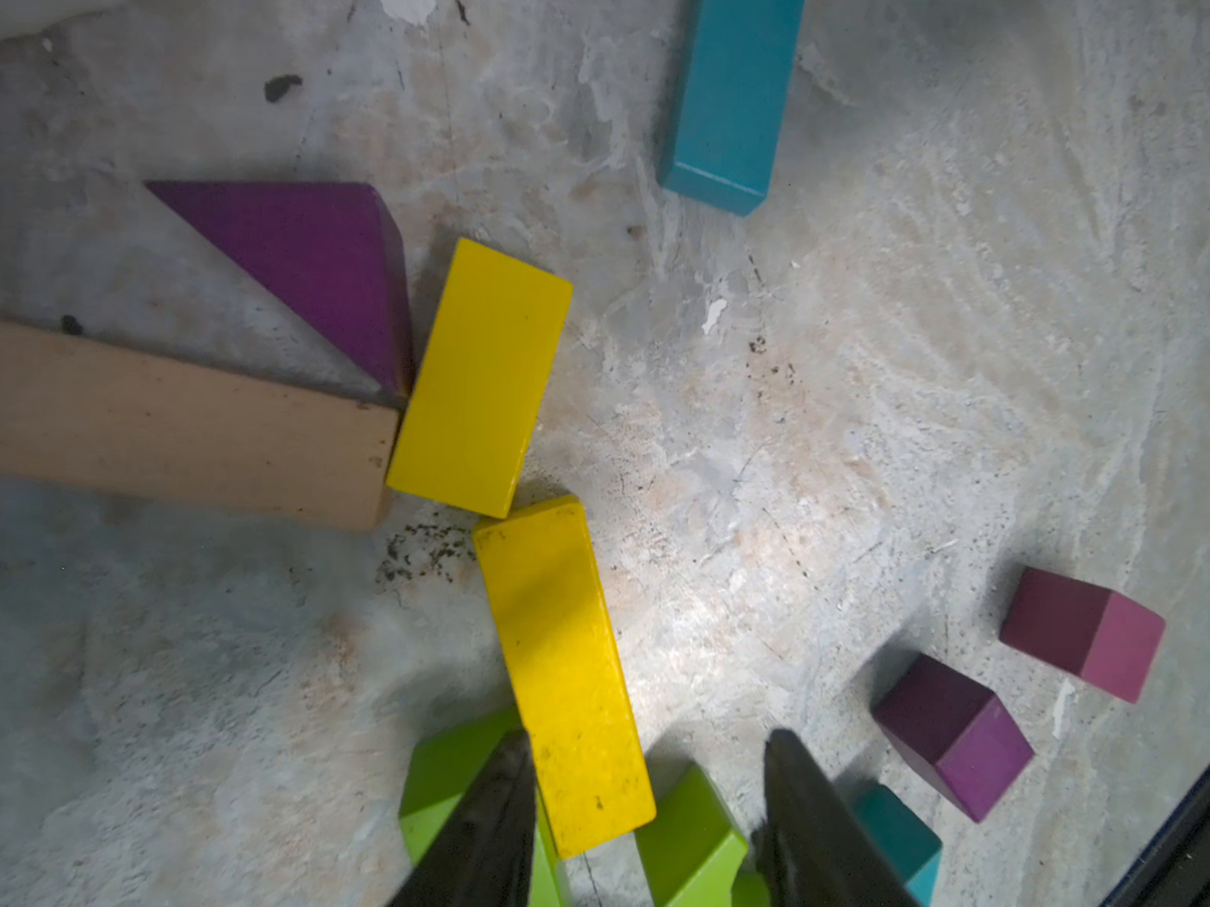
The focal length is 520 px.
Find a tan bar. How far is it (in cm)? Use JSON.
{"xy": [150, 416], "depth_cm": 11.4}
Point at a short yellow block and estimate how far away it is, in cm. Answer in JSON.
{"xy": [477, 373], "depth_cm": 13.0}
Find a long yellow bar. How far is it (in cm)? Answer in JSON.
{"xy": [566, 670], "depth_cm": 14.0}
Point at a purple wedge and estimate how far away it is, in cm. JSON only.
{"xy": [308, 254], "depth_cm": 10.6}
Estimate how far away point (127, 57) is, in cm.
12.0
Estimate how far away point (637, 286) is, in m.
0.15
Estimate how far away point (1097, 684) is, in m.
0.17
